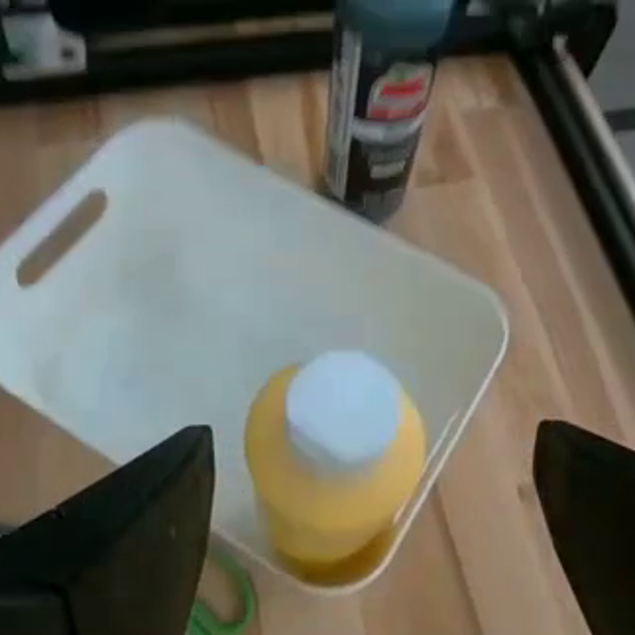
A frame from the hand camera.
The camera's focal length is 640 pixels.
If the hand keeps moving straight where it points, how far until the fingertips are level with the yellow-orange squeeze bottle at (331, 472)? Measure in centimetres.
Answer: Approximately 4.4 cm
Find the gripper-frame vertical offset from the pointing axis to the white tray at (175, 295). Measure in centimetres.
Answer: 3.7 cm down
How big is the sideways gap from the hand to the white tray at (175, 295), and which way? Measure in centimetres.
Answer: 9.4 cm to the left
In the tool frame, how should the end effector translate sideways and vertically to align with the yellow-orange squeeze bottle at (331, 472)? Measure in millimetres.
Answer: 10 mm to the left and 28 mm down
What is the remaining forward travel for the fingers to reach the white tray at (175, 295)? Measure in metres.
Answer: Approximately 0.239 m
